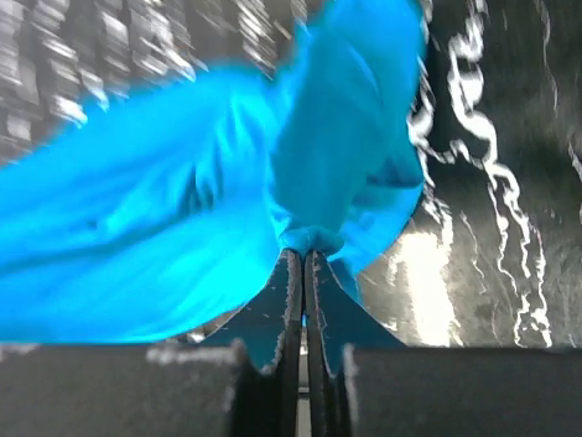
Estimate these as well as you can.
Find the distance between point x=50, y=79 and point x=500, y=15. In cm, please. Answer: 55.0
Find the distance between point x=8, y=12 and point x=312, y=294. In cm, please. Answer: 74.4
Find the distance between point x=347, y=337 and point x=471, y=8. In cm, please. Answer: 32.2
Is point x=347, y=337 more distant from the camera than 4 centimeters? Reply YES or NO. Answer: YES.
